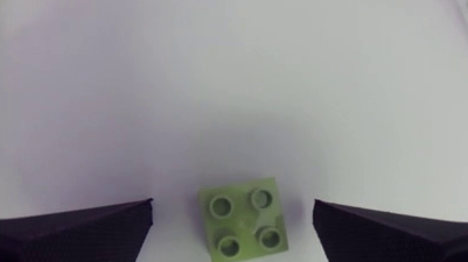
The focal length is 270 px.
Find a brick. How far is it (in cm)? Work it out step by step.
Position in the image: (245, 220)
Endpoints: (205, 228), (283, 214)
Size in pixels = sqrt((283 - 205)^2 + (228 - 214)^2) = 79 px
Physical size ≈ 3.2 cm
Depth = focal length * physical size / size in pixels = 270 * 3.2 / 79 = 10.9 cm
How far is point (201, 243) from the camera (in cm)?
11.3
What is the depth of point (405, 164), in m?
0.135
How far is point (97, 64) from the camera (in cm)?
12.7
